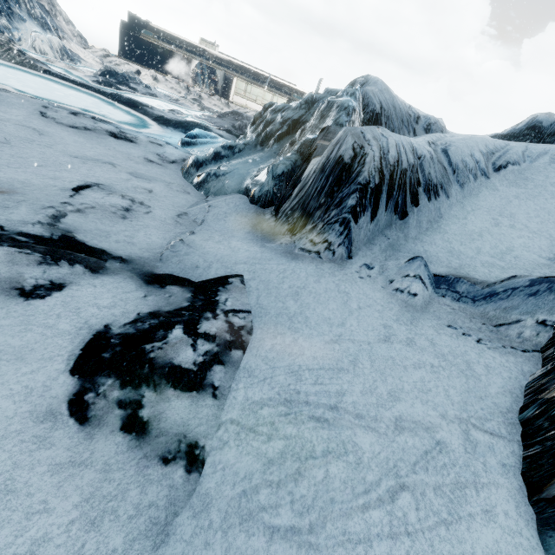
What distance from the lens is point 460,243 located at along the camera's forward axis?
550 centimetres

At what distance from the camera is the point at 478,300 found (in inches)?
165

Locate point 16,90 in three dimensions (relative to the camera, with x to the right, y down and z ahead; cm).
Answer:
(-1149, -824, 1223)

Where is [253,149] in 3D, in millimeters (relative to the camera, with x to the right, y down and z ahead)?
(-829, -4447, 9648)

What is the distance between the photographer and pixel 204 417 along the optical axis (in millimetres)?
2816

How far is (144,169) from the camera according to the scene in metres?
9.16

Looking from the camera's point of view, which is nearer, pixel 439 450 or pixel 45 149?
pixel 439 450

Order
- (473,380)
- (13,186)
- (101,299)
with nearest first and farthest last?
(473,380) → (101,299) → (13,186)

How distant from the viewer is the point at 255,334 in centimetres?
375

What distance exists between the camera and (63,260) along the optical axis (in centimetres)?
391

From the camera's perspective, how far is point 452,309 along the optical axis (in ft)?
13.8

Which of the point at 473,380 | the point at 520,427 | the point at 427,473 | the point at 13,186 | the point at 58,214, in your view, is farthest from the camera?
the point at 13,186

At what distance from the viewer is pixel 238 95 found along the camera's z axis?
3638 cm

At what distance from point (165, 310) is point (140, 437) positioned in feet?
5.17

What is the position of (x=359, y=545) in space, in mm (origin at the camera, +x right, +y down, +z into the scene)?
(611, 2002, 2070)

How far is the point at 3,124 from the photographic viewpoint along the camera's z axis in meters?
8.02

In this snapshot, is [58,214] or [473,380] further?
[58,214]

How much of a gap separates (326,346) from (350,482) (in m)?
1.53

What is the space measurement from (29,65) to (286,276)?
22.4 metres

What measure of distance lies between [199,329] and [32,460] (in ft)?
5.93

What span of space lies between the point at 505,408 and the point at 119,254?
5715 mm

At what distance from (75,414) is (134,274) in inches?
90.4
